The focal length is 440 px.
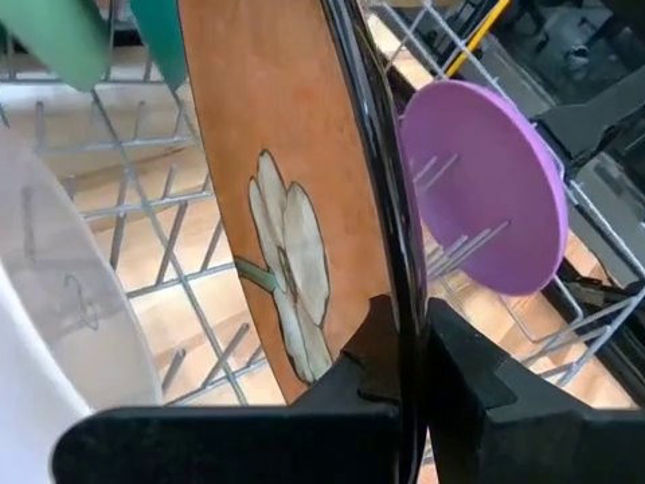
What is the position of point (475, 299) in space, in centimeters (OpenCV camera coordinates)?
(18.0, 6.7, 49.9)

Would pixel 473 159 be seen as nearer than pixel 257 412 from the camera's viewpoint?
No

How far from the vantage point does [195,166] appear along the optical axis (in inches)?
17.43

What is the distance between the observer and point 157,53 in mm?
279

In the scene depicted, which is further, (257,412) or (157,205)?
(157,205)

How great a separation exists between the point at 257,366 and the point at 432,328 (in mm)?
262

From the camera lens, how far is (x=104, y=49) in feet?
0.91

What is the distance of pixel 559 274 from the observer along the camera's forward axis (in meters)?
0.57

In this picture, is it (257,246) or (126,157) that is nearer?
(257,246)

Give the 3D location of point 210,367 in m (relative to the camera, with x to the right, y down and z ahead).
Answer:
(-0.085, 0.097, 0.341)

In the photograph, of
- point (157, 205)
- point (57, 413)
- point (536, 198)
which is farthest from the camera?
point (157, 205)

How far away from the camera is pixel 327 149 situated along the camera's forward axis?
0.371 ft

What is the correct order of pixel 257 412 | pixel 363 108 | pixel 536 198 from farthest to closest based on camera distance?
1. pixel 536 198
2. pixel 363 108
3. pixel 257 412

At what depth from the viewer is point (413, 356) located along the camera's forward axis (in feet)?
0.25

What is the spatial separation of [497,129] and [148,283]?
0.971 ft

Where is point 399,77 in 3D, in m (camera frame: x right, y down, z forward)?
(0.124, -0.262, 0.685)

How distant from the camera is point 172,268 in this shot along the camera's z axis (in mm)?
373

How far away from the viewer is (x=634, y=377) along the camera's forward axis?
52.5cm

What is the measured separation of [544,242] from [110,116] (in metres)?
0.41

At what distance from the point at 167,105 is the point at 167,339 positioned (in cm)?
25.5

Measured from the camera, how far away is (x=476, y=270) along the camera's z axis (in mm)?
383

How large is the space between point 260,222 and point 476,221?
0.25 meters
